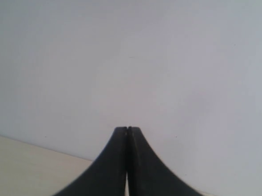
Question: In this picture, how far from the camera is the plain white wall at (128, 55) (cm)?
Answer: 63.4 cm or so.

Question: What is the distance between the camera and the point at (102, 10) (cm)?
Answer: The point at (102, 10) sits about 58.2 cm away.

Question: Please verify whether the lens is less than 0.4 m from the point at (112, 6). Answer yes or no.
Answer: No

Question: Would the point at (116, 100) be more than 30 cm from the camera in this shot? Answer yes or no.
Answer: Yes

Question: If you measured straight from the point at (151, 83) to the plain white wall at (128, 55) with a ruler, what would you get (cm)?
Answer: roughly 11.4 cm

